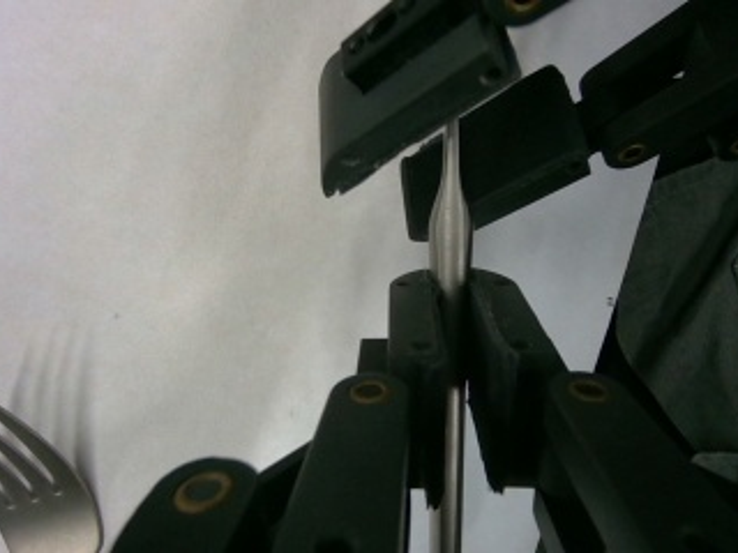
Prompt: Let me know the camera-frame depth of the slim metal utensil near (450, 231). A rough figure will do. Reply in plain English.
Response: Along the camera's viewing axis, the slim metal utensil near (450, 231) is 91 mm out.

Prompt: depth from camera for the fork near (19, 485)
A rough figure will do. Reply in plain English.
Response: The camera sees the fork near (19, 485) at a depth of 144 mm.

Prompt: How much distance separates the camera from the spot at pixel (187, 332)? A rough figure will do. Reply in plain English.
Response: The distance between the camera and the spot at pixel (187, 332) comes out to 148 mm.

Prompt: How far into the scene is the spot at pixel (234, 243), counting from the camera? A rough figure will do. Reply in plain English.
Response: The picture puts the spot at pixel (234, 243) at a depth of 149 mm.

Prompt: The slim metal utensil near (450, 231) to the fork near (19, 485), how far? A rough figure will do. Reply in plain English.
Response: The segment joining the slim metal utensil near (450, 231) and the fork near (19, 485) has a length of 139 mm.

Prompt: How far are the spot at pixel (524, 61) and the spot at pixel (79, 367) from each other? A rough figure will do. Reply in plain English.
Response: The spot at pixel (79, 367) lies at a distance from the spot at pixel (524, 61) of about 161 mm.

